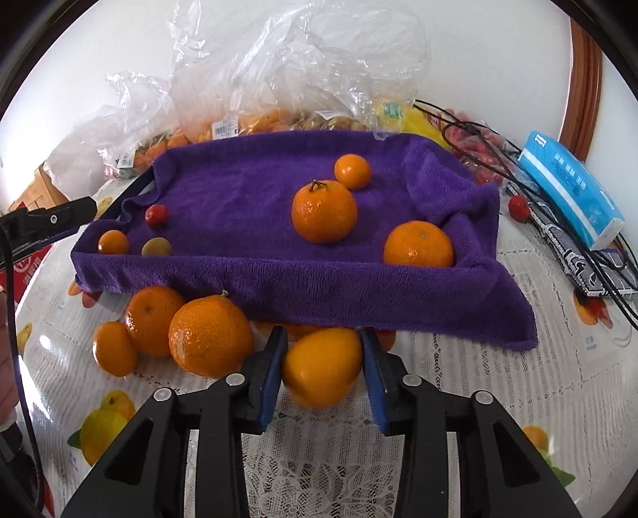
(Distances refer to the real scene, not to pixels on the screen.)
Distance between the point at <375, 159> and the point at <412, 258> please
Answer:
16.5 centimetres.
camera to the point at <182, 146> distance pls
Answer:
25.9 centimetres.
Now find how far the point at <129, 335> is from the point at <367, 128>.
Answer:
28.8 centimetres.
